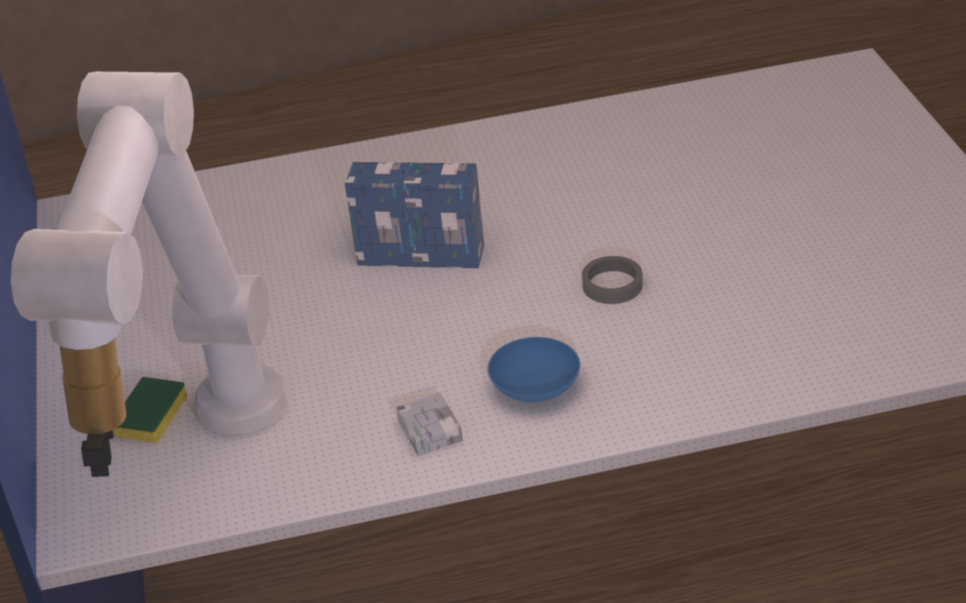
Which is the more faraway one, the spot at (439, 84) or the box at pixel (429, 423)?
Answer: the spot at (439, 84)
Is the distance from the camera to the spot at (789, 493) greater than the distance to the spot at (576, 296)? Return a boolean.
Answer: true
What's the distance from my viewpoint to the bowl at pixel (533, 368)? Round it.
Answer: 2.4 m
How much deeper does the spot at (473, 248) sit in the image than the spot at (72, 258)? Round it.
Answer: 0.9 m
